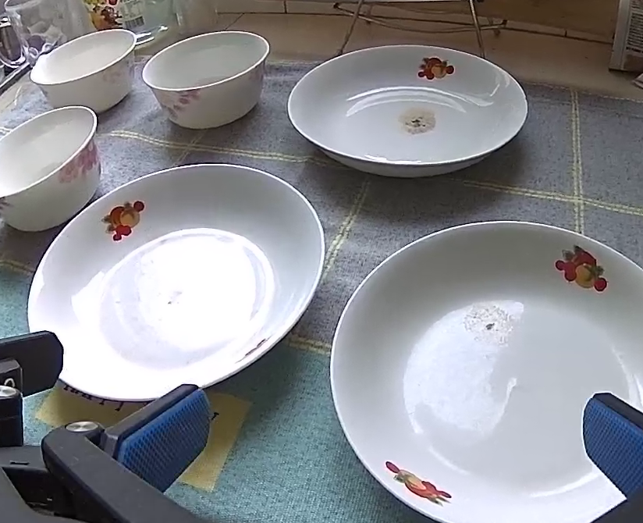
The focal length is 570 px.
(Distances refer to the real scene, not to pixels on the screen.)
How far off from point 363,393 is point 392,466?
0.137 feet

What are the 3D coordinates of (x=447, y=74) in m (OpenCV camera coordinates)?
(0.105, -0.160, 0.470)

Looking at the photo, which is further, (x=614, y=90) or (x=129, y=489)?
(x=614, y=90)

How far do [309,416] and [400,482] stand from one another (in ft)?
0.225

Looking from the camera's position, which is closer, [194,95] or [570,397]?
[570,397]

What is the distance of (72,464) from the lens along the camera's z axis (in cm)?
7.5

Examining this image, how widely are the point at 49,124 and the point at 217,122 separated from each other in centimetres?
14.0

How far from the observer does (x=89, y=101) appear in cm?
49.1

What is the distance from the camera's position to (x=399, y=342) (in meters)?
0.292

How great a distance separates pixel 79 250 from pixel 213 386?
13.5 cm

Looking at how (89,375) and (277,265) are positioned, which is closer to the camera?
(89,375)

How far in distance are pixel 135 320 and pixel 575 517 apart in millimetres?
255

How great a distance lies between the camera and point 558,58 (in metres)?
0.517

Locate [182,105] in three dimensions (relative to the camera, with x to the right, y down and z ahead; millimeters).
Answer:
(-111, -121, 438)

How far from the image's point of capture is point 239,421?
0.281 meters

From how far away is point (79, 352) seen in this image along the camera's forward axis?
30.5cm

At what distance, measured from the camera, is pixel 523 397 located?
0.874ft

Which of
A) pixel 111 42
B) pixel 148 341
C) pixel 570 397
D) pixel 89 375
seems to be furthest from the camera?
pixel 111 42

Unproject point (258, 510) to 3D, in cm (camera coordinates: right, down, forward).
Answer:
(-3.1, 11.3, 24.7)

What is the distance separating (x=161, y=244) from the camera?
0.371m

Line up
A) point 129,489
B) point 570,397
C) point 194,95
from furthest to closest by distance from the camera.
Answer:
point 194,95, point 570,397, point 129,489

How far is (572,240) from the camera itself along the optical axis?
300 millimetres

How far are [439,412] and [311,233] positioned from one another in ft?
0.407
